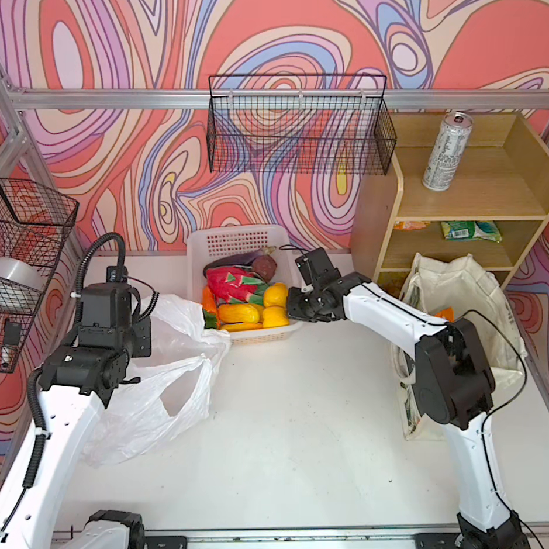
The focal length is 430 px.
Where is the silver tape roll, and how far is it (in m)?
(17, 270), 0.749 m
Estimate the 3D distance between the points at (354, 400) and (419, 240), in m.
0.417
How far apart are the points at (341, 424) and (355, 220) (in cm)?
57.4
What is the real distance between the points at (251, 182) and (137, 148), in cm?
29.2
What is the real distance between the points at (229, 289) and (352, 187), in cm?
42.9
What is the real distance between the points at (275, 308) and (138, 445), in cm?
43.1
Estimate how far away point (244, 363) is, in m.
1.006
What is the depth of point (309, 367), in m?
0.996
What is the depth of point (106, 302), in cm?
55.5
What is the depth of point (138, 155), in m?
1.053
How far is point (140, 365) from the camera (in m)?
0.708
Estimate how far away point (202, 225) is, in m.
1.209
